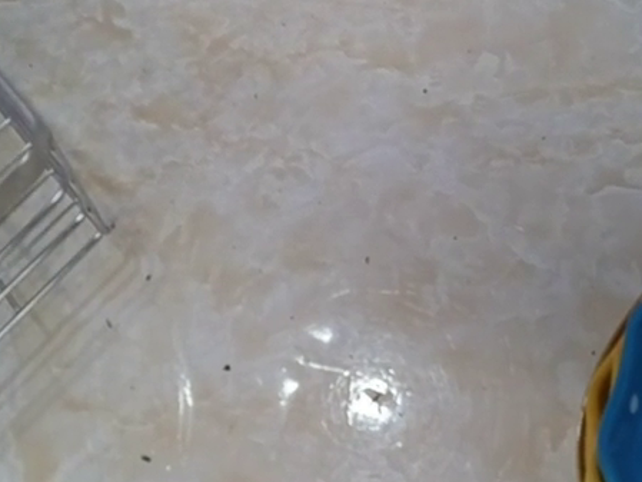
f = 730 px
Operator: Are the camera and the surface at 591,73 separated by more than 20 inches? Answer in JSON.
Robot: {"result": false}
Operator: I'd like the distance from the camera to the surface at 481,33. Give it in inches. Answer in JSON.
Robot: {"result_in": 16.0}
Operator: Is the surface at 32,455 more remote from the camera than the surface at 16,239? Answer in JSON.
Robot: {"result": false}
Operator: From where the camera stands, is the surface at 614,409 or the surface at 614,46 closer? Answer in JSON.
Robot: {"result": "surface at 614,409"}
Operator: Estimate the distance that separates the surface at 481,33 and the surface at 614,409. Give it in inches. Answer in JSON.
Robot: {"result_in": 9.7}
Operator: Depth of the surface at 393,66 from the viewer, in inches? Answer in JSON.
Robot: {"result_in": 16.2}
